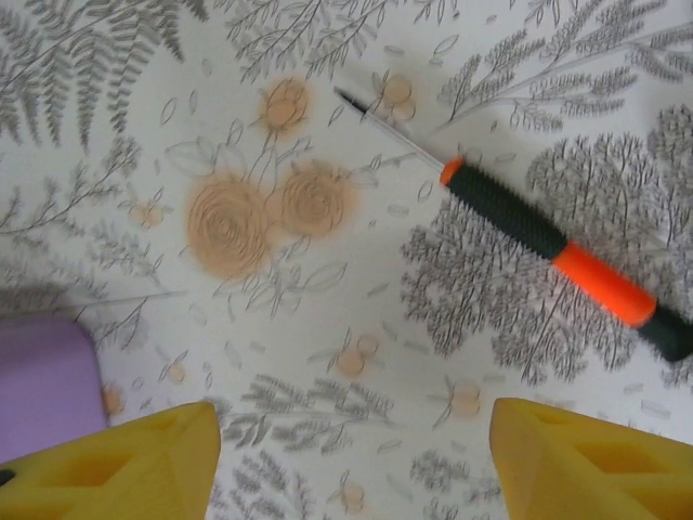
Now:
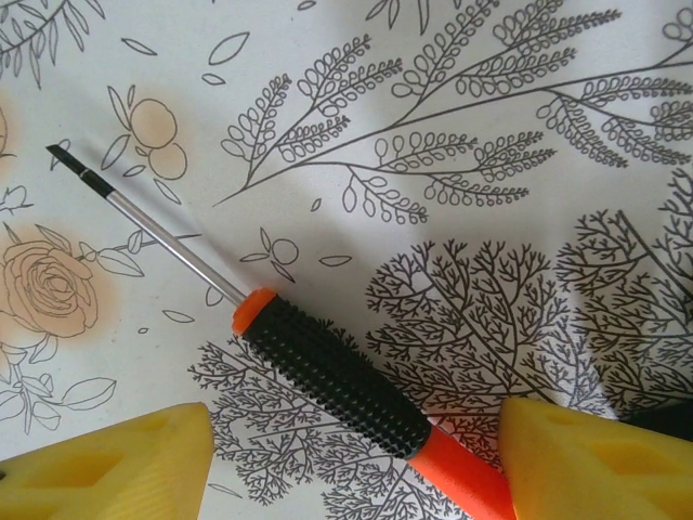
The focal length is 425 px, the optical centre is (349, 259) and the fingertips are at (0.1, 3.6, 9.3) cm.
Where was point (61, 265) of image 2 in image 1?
[323, 185]
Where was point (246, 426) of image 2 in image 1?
[438, 286]
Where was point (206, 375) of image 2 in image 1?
[412, 250]
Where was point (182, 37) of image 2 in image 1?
[419, 42]
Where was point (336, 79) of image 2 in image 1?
[507, 53]
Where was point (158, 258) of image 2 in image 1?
[389, 171]
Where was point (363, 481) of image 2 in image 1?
[522, 322]
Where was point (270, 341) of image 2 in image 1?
[462, 188]
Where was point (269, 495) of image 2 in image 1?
[450, 345]
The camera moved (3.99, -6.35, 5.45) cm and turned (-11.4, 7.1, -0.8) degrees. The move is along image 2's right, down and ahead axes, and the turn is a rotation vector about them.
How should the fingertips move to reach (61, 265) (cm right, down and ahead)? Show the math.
In image 1: (323, 185)
Lens distortion: small
Corrected for the turn = (323, 185) rotated by (11.4, -7.1, 0.8) degrees = (268, 91)
Shift in x = 268 − 61 = 207 px
Pixels from centre = 268 − 349 = -81 px
Depth = (focal length × move right − pixels from centre × move ahead) ÷ shift = (425 × 3.99 − (-81) × 5.45) ÷ 207 = (1695.75 − (-441.45)) ÷ 207 = 2137.2 ÷ 207 = 10.3 cm
Right of the camera = (x − centre x) × depth ÷ focal length = (61 − 349) × 10.3 ÷ 425 = -7.0 cm
Down from the camera = (y − centre y) × depth ÷ focal length = (265 − 259) × 10.3 ÷ 425 = 0.1 cm
Offset = (right, down, depth) − fingertips = (-7.0, 0.1, 10.3) − (0.1, 3.6, 9.3) = (-7.1, -3.5, 1.0) cm
Between the fingers? no
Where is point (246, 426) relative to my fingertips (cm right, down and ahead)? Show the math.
In image 1: (438, 286)
Lens distortion: small
Corrected for the turn = (438, 286) rotated by (11.4, -7.1, 0.8) degrees = (385, 202)
Shift in y = 202 − 426 = -224 px
Pixels from centre = 202 − 259 = -57 px
Depth = (focal length × move down − pixels from centre × move ahead) ÷ shift = (425 × (-6.35) − (-57) × 5.45) ÷ (-224) = (-2698.75 − (-310.65)) ÷ (-224) = -2388.1 ÷ (-224) = 10.7 cm
Right of the camera = (x − centre x) × depth ÷ focal length = (246 − 349) × 10.7 ÷ 425 = -2.6 cm
Down from the camera = (y − centre y) × depth ÷ focal length = (426 − 259) × 10.7 ÷ 425 = 4.2 cm
Offset = (right, down, depth) − fingertips = (-2.6, 4.2, 10.7) − (0.1, 3.6, 9.3) = (-2.7, 0.6, 1.4) cm
Between the fingers? maybe
